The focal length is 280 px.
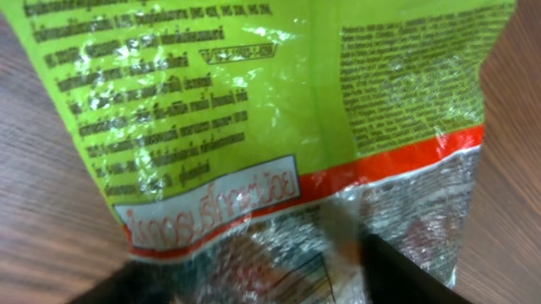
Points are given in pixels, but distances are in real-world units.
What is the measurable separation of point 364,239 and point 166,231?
65mm

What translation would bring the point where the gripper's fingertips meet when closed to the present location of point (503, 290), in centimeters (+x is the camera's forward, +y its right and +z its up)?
(10.6, 17.3, -6.8)

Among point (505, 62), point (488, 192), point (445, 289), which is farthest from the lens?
point (488, 192)

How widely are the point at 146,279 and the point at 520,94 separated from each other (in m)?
0.187

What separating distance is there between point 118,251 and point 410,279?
8.8 centimetres

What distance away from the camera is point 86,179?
8.1cm

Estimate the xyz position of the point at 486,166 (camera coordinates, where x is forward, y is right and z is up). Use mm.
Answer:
(149, 118, -8)

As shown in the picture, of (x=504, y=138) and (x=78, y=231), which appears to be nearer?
(x=78, y=231)

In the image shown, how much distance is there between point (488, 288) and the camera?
192 mm

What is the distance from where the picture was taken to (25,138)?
0.073 meters

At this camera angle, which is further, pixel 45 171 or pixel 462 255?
pixel 462 255

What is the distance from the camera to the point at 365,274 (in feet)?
0.300

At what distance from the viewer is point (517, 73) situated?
13.5cm

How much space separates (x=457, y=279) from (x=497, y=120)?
104mm

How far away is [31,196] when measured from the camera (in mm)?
78

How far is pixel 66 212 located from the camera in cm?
8.2

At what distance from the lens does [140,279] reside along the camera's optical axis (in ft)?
0.227

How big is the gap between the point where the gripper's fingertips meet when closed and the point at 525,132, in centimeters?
16.1

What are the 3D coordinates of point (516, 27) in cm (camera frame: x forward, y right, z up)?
(12.6, 11.4, 5.8)

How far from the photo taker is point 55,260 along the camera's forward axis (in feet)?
0.279

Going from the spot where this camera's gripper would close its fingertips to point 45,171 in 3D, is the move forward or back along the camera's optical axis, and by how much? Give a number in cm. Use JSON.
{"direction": "back", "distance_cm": 1.8}

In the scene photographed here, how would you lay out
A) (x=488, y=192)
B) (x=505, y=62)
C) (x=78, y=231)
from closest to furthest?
(x=78, y=231) < (x=505, y=62) < (x=488, y=192)

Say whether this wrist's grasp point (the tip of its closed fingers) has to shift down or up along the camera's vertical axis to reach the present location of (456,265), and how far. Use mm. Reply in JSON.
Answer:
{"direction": "down", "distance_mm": 36}

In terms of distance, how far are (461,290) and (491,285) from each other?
0.108 ft

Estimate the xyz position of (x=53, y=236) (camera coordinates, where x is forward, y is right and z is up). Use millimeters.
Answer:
(83, -66, -26)

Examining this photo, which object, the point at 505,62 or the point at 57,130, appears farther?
the point at 505,62
